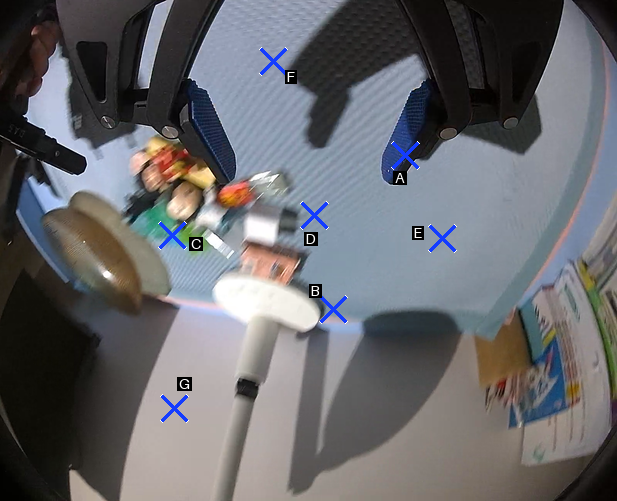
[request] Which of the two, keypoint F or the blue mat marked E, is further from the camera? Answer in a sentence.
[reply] I'd go with the blue mat marked E.
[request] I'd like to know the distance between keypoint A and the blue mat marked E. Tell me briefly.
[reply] About 6.0 inches, straight-line.
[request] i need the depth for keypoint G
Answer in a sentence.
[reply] The camera is 11.4 inches from keypoint G.
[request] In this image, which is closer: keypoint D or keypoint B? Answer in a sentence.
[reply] Keypoint D is the nearer one.
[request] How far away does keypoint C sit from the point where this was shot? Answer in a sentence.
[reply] Keypoint C sits about 9.4 inches away.
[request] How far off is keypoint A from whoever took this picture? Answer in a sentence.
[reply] It's about 3.3 inches away.
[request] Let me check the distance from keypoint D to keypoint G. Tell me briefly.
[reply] approx 15.9 inches
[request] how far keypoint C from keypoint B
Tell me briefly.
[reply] Around 9.0 inches.
